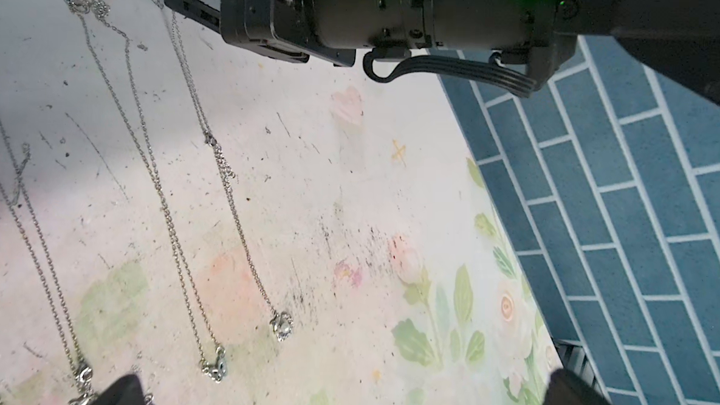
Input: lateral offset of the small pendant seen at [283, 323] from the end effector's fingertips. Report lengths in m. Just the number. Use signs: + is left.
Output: +0.038
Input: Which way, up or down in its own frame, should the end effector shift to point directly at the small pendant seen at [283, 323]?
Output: down
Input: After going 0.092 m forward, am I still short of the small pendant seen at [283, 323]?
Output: Yes
